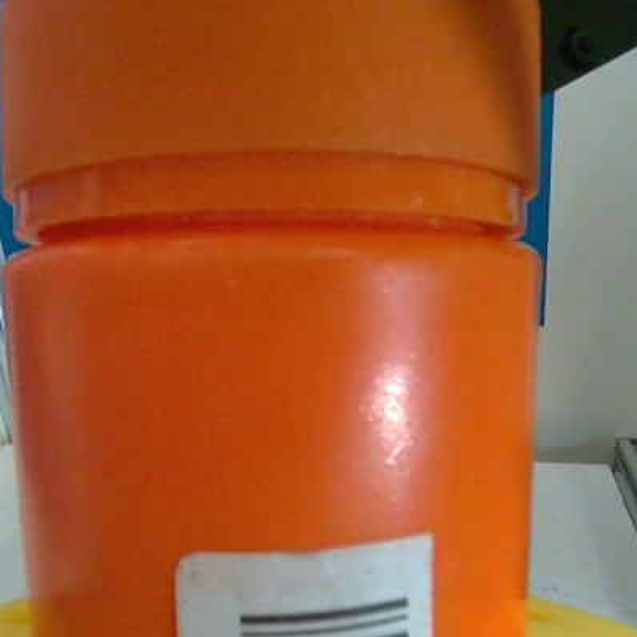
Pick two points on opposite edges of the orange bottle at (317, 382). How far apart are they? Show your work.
Physical size ~ 4.9 cm
Edges: (12, 382), (533, 382)
Size in pixels = 533 - 12 = 521 px
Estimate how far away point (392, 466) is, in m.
0.052
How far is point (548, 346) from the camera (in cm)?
63.9
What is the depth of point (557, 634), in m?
0.070
